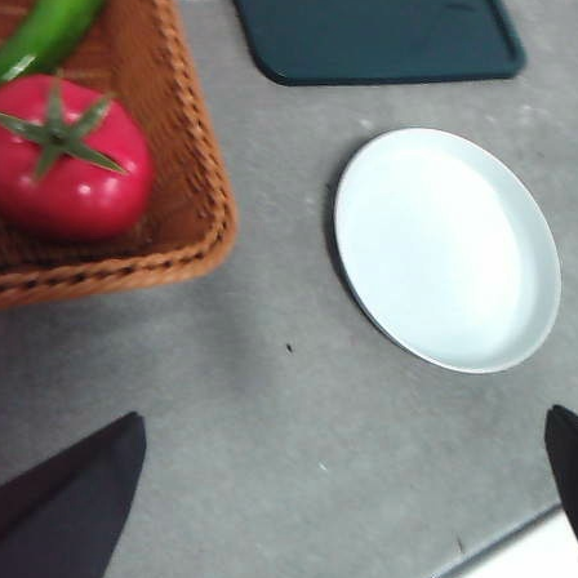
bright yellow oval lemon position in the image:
No bright yellow oval lemon visible.
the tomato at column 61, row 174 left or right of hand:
Left.
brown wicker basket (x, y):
column 189, row 219
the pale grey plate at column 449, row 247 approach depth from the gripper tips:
31.6 cm.
